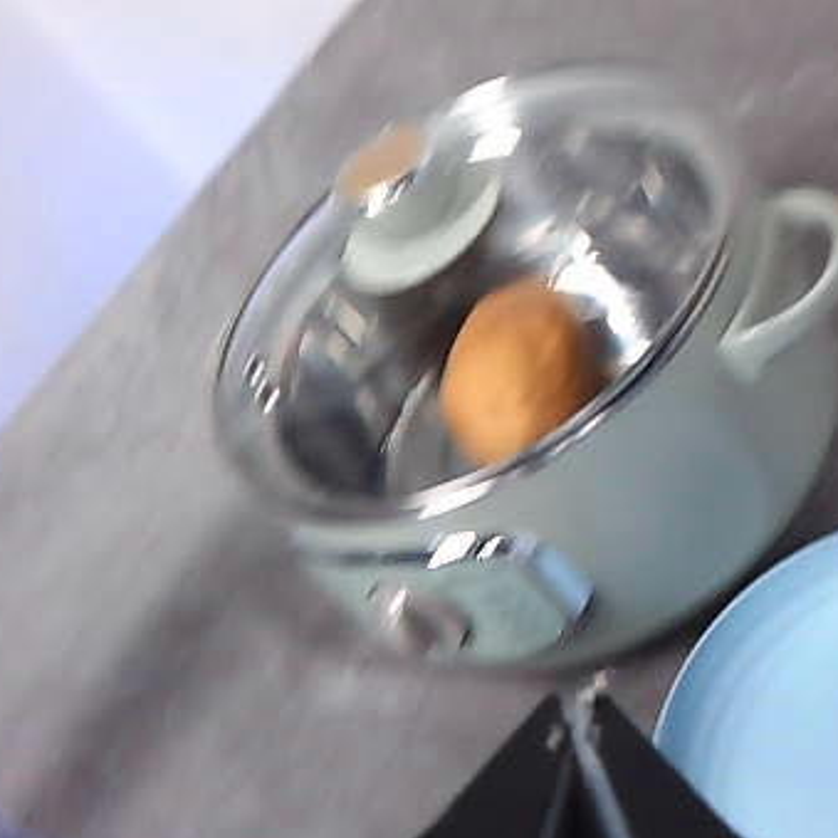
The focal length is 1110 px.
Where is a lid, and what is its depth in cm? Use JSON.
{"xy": [582, 179], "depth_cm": 48.5}
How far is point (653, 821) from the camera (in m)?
0.098
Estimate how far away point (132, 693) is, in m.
0.608
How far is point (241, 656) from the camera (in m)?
0.586
